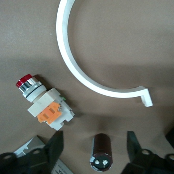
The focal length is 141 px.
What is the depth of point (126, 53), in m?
0.193
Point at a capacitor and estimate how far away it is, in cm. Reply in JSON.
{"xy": [102, 152], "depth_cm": 18.0}
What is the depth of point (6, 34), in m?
0.187
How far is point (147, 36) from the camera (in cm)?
18.8
